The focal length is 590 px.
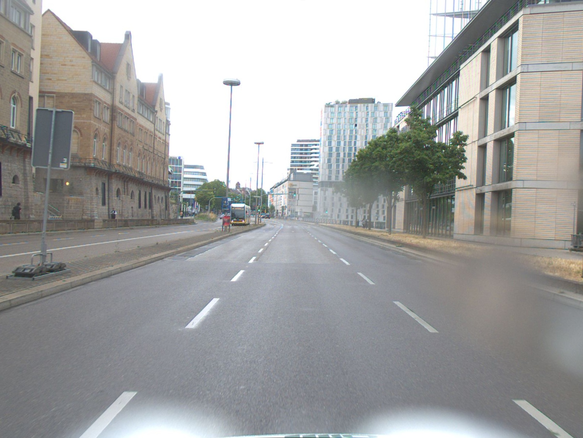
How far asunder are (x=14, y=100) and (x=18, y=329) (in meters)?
41.3

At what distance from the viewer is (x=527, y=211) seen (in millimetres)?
38075

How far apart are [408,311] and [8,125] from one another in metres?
40.8

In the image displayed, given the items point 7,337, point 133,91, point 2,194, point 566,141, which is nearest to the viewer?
point 7,337

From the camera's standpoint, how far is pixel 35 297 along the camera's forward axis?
10656 mm

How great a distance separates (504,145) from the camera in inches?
1698

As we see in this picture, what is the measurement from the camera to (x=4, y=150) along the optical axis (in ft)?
138

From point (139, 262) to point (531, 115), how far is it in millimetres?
30207

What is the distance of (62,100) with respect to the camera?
2383 inches

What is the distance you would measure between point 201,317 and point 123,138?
64643 millimetres

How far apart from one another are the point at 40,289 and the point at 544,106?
35.6m

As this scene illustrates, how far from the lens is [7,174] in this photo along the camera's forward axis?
42603mm

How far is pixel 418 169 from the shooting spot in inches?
1691

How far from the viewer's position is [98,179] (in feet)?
206

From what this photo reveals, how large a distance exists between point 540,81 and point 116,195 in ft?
153

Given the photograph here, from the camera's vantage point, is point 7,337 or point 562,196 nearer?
point 7,337

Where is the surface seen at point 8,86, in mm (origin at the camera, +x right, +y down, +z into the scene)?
(-20367, -9075, 42642)

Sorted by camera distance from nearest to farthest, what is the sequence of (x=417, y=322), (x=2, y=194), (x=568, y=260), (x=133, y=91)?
(x=417, y=322), (x=568, y=260), (x=2, y=194), (x=133, y=91)

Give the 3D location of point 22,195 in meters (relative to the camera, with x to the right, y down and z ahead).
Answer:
(-20.40, -1.72, 44.91)

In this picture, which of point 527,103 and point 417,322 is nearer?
point 417,322

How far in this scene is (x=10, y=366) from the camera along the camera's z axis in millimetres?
5944

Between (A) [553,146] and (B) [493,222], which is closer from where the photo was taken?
(A) [553,146]

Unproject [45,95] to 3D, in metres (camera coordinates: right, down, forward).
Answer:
(-25.15, -12.03, 60.44)
